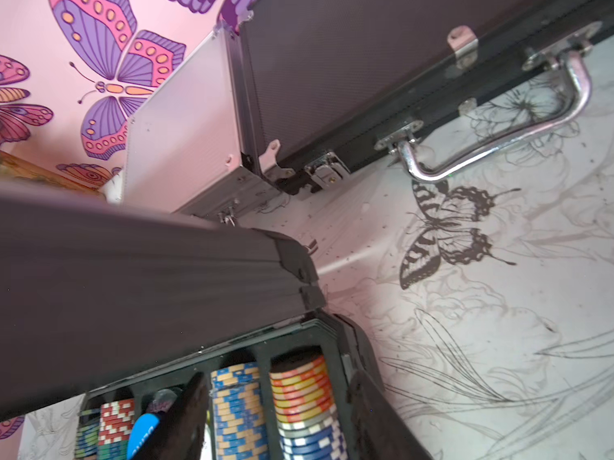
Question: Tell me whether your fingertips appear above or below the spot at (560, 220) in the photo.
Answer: below

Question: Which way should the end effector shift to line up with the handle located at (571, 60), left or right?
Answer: right

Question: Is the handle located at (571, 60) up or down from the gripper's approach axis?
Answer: up

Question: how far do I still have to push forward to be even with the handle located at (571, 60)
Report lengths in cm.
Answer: approx. 12.1 centimetres

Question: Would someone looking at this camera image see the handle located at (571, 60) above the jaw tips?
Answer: yes

